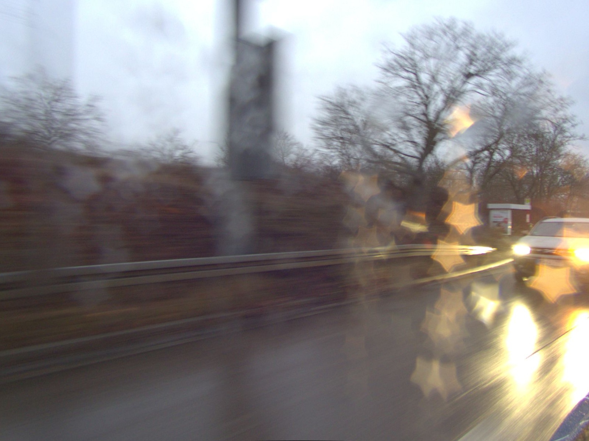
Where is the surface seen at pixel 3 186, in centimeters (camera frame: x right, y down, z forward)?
(-558, -64, 711)

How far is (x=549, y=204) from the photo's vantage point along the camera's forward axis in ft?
136

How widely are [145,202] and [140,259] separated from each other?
7.93 feet

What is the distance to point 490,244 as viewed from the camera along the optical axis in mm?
13962

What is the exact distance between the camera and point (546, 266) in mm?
8163

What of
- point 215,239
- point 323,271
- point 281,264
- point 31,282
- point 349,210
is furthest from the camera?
point 349,210

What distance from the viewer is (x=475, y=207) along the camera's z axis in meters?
26.9

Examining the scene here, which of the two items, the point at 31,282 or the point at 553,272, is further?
the point at 553,272

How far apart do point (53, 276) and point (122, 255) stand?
1767 millimetres

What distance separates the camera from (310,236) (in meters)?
8.60

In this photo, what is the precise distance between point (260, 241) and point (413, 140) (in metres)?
14.6

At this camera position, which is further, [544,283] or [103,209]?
[544,283]

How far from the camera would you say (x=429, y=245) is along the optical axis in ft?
32.8

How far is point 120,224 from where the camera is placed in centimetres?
720

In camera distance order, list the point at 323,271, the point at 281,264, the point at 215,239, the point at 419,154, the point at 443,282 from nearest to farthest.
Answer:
the point at 281,264 < the point at 323,271 < the point at 215,239 < the point at 443,282 < the point at 419,154

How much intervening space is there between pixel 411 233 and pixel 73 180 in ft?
29.1

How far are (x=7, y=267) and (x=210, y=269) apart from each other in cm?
270

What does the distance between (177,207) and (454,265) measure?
7590 millimetres

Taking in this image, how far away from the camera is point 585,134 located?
32783 mm

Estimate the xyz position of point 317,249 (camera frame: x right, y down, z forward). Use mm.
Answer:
(457, 545, 7067)

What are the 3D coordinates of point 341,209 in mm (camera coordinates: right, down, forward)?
(1379, -322, 10797)

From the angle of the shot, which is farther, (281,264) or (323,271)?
(323,271)

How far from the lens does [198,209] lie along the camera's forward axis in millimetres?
8747
